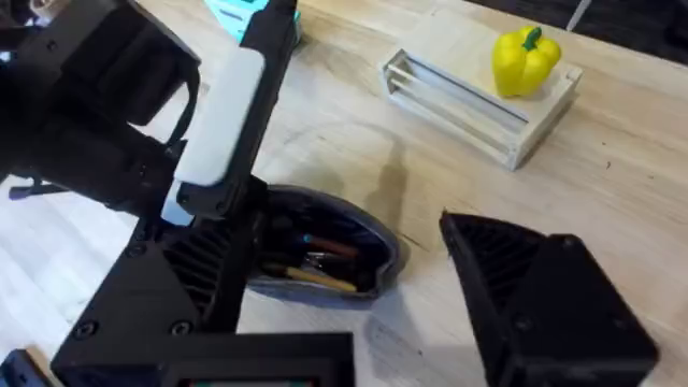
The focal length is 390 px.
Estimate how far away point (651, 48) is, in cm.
132.3
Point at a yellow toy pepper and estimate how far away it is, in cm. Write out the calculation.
Pixel: (527, 54)
Edges: (520, 30), (533, 92)
Span in the image = sqrt((533 - 520)^2 + (92 - 30)^2) = 63 px
Real span: about 5.9 cm
Depth = focal length * real span / span in the image = 390 * 5.9 / 63 = 36.5 cm
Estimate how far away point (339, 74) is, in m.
0.540
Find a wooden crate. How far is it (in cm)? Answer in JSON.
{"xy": [438, 80], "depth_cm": 45.6}
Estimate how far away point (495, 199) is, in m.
0.425
